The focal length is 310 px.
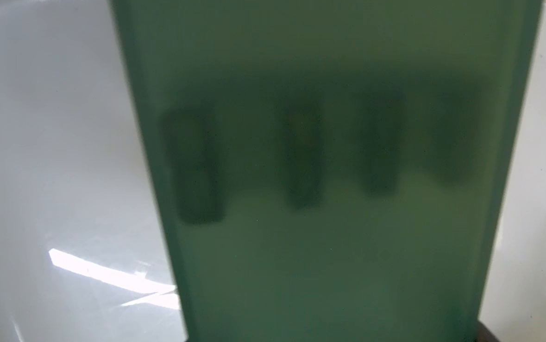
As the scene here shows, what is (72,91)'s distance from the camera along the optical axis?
0.12 m

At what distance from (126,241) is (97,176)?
0.088 ft

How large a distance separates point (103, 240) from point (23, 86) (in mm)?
56

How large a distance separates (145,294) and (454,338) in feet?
0.40

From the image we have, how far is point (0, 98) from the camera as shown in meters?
0.12

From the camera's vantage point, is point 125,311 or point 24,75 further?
point 125,311

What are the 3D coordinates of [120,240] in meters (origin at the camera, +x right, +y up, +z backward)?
(-0.058, -0.025, -0.138)

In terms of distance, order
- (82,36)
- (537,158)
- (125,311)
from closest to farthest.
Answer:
(82,36) < (125,311) < (537,158)

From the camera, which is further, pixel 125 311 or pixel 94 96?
pixel 125 311

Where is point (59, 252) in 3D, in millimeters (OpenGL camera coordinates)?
(-76, -28, -135)

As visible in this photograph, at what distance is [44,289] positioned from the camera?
0.450ft

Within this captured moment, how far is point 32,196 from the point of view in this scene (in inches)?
5.03

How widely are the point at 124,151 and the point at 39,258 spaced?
47mm

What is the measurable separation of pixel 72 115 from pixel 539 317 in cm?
31.4

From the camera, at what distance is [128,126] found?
5.02 inches

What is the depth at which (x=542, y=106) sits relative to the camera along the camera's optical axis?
0.16 metres

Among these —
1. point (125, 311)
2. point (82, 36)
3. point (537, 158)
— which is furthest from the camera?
point (537, 158)

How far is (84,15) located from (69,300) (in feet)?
0.33

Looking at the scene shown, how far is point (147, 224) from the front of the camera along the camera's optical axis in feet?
0.45

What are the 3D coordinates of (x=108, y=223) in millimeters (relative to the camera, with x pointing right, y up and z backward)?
(-61, -19, -135)

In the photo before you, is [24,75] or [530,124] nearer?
[24,75]

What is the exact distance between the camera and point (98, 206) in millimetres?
133

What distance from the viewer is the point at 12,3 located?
113mm
